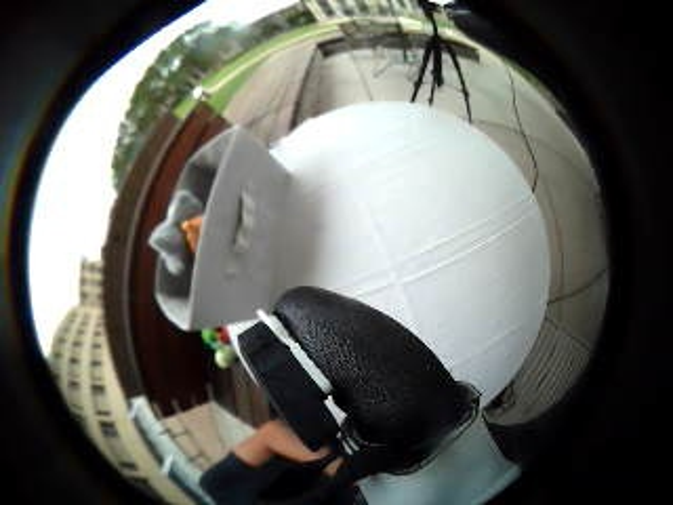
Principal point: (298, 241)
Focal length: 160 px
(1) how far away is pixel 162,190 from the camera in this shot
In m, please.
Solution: 0.851 m.
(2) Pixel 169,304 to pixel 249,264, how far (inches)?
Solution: 8.2 in.
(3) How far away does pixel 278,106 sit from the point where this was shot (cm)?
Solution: 119.7 cm.
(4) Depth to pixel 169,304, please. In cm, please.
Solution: 26.7 cm.
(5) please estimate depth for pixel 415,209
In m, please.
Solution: 0.213 m.
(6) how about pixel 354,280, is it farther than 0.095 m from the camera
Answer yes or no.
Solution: Yes.
